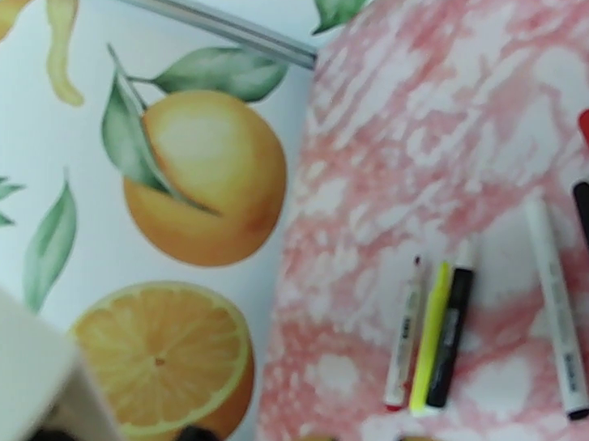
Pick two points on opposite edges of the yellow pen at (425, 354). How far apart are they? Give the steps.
Physical size: about 11.8 cm
Edge pixels: (414, 412), (445, 261)
Apparent size = sqrt((445 - 414)^2 + (412 - 261)^2) = 154 px
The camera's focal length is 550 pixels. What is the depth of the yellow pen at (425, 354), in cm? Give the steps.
Depth = focal length * physical size / apparent size = 550 * 11.8 / 154 = 42.1 cm
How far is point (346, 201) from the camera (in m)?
0.612
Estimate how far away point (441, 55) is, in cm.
51.8
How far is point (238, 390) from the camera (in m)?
0.755
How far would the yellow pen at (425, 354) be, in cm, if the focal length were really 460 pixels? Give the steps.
Depth = focal length * physical size / apparent size = 460 * 11.8 / 154 = 35.2 cm
